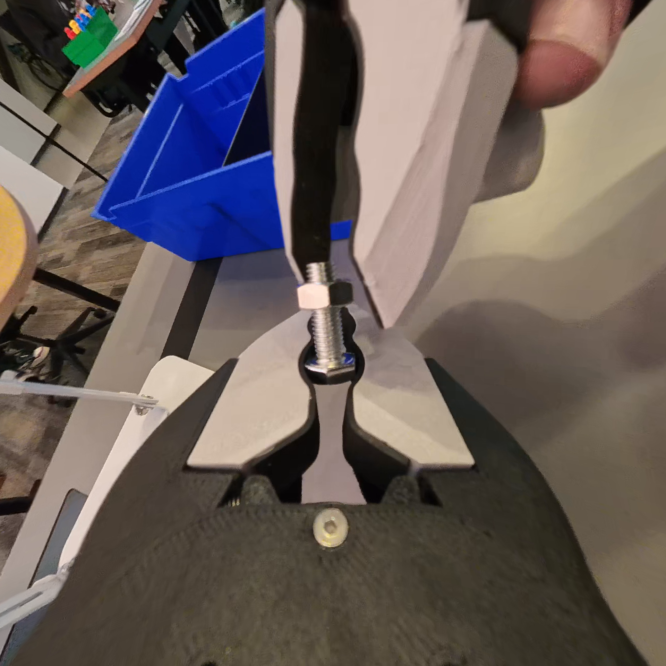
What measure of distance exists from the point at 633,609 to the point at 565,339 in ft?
0.39

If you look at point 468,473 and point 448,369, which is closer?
point 468,473

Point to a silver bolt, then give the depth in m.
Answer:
(326, 335), 0.086 m

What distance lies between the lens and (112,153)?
3.34 m

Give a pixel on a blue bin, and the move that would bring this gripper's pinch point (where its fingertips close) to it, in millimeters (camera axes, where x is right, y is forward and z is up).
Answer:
(187,202), offset (-119, 86, 97)

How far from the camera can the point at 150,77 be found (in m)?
1.83

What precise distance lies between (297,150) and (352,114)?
27 mm

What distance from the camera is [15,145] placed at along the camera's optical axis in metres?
3.90

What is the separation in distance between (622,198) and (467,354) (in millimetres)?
132

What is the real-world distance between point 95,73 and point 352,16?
2394 millimetres

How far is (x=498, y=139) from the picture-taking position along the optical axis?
6.5 centimetres

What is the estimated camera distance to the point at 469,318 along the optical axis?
0.606ft

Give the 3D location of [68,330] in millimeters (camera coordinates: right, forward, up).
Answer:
(-1619, 1711, 16)

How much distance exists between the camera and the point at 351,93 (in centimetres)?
9.3

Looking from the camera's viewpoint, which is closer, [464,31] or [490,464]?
[464,31]

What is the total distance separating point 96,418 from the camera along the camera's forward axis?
32.8cm

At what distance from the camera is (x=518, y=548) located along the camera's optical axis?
5.0cm

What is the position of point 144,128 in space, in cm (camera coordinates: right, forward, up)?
(-21.1, 31.3, 22.9)

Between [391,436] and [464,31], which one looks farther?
[391,436]

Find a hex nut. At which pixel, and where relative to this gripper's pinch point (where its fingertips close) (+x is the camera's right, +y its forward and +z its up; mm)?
(324, 296), offset (-2, -63, 0)
